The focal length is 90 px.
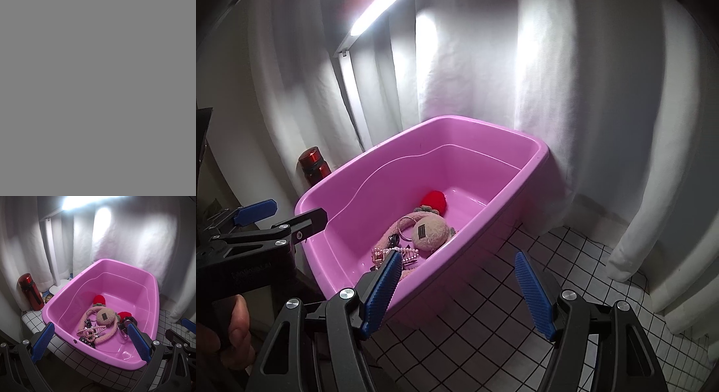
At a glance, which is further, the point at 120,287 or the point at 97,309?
the point at 120,287

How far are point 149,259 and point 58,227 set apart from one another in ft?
1.44

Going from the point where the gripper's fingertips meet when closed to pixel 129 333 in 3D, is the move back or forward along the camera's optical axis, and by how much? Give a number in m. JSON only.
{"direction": "back", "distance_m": 0.025}

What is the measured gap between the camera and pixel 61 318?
0.25 metres

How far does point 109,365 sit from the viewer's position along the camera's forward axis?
123 millimetres

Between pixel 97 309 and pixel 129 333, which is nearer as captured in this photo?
pixel 129 333

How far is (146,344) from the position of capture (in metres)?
0.07

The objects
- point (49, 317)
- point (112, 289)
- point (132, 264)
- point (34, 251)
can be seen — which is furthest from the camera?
point (112, 289)

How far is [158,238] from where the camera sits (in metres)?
0.23

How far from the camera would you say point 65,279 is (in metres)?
0.56

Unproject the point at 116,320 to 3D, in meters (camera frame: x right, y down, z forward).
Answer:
(0.077, 0.104, 0.357)

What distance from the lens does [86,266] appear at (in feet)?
1.79

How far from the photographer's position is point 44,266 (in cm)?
39.0

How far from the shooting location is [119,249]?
39.6cm

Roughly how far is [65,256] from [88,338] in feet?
1.57

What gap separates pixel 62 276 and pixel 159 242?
0.55 meters

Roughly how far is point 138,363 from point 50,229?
520 millimetres

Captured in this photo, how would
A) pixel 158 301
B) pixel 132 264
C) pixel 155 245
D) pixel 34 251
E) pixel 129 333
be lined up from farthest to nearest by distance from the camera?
pixel 132 264
pixel 34 251
pixel 155 245
pixel 158 301
pixel 129 333

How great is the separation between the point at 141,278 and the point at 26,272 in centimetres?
56.5

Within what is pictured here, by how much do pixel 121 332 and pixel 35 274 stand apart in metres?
0.50

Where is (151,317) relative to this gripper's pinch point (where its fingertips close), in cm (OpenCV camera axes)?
(14.9, 1.9, 7.3)

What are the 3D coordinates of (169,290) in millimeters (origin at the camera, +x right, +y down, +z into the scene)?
(373, -22, 377)

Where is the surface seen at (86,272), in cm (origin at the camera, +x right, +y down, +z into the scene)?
(-3.8, -7.4, 31.5)

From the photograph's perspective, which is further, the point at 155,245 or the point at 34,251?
the point at 34,251

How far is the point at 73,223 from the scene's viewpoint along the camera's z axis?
390 mm

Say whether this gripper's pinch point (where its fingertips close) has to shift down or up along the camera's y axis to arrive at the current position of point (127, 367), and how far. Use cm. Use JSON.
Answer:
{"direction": "down", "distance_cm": 8.2}

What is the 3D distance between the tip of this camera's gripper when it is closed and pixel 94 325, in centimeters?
25.5
